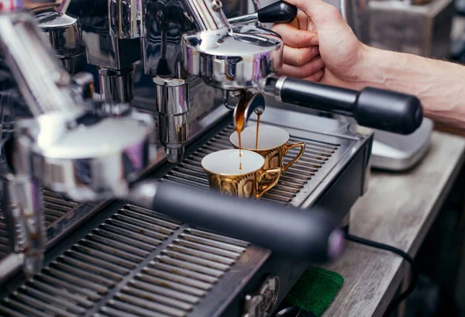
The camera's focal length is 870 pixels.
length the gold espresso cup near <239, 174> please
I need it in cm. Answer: 7.8 cm.
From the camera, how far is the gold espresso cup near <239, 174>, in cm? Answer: 83.7 cm.
